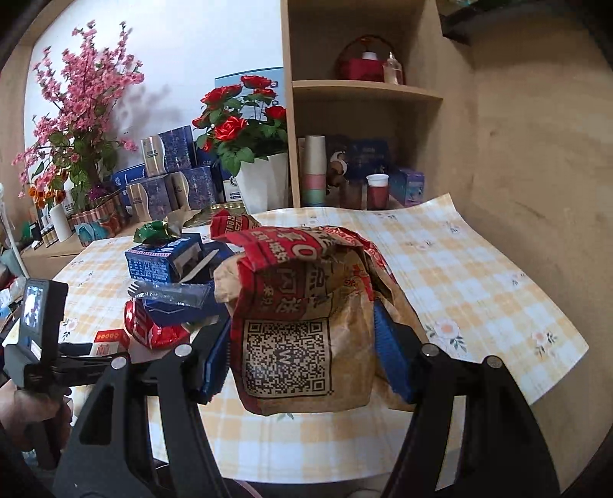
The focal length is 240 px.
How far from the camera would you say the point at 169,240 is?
0.276 meters

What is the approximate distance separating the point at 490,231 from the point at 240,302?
2.240ft

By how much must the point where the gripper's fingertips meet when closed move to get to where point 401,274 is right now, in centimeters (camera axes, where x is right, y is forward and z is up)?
(15.8, 24.5, -1.2)

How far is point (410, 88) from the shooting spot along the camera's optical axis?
0.465 meters

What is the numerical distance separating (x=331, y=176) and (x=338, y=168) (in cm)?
3.6

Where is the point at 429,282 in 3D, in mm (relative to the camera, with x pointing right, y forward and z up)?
(201, 347, -61)

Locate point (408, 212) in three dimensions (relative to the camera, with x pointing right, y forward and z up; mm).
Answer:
(288, 625, 93)

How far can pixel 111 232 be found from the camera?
68.4 centimetres

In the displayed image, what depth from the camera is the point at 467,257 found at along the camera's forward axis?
40.1 cm

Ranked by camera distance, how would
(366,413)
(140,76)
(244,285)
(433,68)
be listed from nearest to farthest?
(244,285), (366,413), (433,68), (140,76)

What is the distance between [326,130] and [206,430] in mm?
922

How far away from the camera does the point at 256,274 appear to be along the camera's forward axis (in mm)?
91

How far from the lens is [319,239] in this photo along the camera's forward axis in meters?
0.107

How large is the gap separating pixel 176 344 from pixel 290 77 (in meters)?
0.581

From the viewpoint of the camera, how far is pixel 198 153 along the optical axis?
0.777 m

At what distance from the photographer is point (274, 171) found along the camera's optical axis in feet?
1.982

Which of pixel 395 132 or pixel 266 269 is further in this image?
pixel 395 132

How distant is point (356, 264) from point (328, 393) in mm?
63

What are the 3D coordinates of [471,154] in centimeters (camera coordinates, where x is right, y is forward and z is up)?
(48.5, 53.6, 26.8)

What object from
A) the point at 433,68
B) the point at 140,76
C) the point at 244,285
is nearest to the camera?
the point at 244,285

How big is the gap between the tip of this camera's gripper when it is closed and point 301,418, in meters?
0.138

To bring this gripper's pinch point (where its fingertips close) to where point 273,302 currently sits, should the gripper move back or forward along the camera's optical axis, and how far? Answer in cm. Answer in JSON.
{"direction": "back", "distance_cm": 3.5}

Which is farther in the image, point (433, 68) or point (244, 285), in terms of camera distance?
point (433, 68)

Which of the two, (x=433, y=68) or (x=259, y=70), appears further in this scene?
(x=259, y=70)

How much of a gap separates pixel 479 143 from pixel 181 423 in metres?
0.780

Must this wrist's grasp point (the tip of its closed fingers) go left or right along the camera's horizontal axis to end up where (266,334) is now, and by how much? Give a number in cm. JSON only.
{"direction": "left", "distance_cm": 1.8}

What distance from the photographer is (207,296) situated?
0.235m
